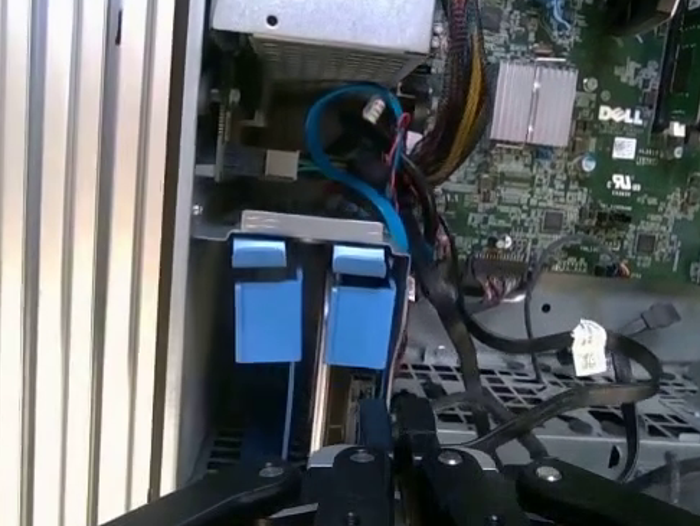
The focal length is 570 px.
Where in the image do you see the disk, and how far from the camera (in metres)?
[355,326], 0.184 metres

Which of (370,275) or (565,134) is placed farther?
(565,134)

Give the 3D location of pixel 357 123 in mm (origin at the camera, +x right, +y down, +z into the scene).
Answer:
(3, -60, 244)

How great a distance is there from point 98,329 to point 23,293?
4.8 cm

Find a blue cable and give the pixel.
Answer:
[316,149]

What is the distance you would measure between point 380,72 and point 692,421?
23.9cm

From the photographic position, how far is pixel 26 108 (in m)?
0.314

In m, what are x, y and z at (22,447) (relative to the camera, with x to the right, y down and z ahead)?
(-0.201, 0.113, 0.349)

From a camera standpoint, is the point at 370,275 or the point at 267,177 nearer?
the point at 370,275

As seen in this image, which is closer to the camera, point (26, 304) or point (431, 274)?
point (431, 274)

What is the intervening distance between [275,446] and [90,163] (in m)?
0.191

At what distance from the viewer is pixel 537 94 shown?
0.301 meters

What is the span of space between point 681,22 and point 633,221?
0.110 meters

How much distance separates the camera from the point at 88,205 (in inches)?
12.86

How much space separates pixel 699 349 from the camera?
0.358 meters

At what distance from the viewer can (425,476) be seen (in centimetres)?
11.2

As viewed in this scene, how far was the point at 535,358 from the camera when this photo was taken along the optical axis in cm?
33.7

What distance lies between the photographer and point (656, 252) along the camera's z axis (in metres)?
0.334

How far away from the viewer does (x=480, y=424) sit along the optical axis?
0.829ft
